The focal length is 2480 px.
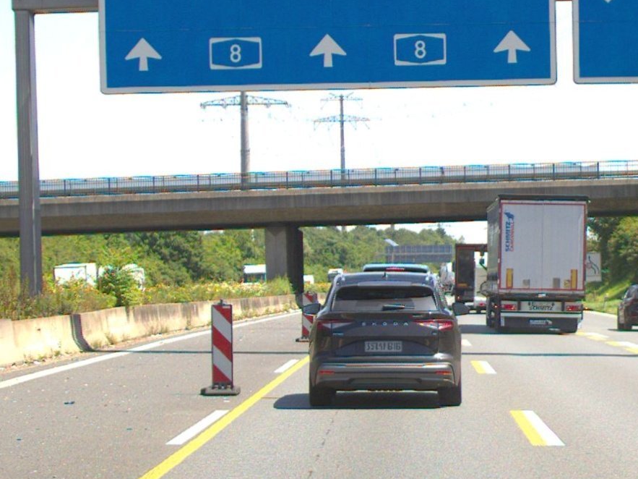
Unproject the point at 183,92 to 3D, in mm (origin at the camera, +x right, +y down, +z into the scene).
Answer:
(-2759, -2951, 50699)

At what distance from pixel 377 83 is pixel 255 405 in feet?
69.0

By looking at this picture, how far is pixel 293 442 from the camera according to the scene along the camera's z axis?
23341mm

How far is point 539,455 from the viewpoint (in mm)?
21307

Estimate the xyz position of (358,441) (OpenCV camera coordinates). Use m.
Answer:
(0.38, 1.89, 23.32)

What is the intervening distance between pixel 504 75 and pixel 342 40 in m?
3.39

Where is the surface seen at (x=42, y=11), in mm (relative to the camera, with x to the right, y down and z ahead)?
(-5635, -4630, 51110)

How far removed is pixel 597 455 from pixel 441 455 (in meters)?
1.48

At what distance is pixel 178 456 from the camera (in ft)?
69.3

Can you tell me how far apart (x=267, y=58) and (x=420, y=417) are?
24139mm

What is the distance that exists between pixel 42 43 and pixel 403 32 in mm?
7399

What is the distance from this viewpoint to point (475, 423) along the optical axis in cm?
2657

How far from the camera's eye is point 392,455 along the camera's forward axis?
21.3m

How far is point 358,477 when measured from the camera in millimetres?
19231

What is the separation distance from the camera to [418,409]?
94.2 ft

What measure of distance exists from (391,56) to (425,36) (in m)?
0.80

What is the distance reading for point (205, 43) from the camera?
50.7m

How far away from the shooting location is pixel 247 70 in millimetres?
50642
